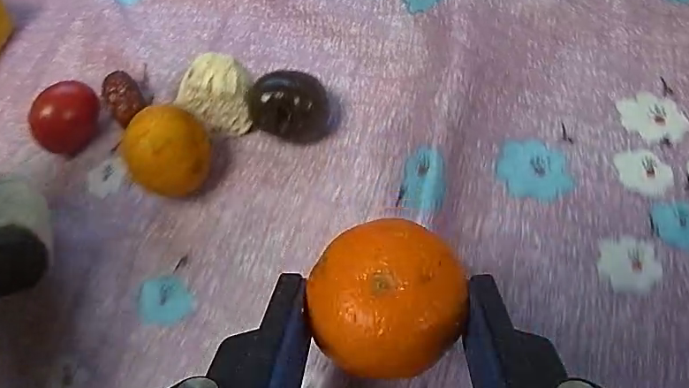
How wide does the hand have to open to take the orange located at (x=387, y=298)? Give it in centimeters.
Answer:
The orange located at (x=387, y=298): about 3.3 cm.
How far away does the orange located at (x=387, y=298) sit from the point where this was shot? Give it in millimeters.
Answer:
Estimated at 102 mm.
